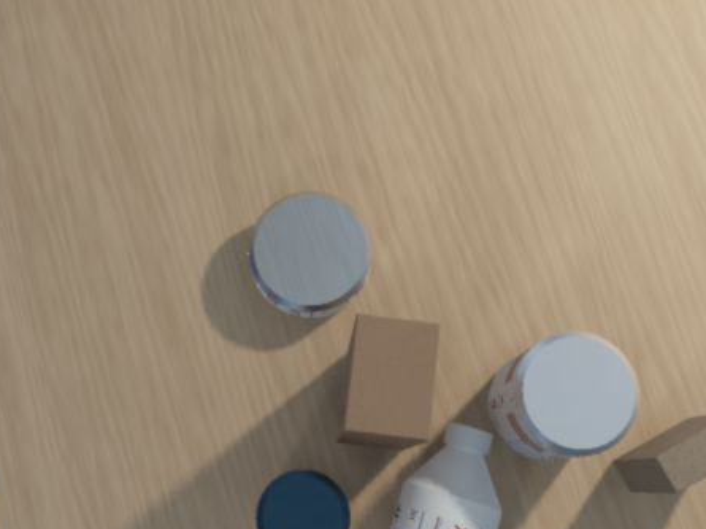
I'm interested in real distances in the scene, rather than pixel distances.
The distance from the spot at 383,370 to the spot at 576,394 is 13.8 centimetres.
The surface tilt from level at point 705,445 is 0°.
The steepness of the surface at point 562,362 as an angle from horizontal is 0°.
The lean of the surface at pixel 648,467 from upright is 0°.
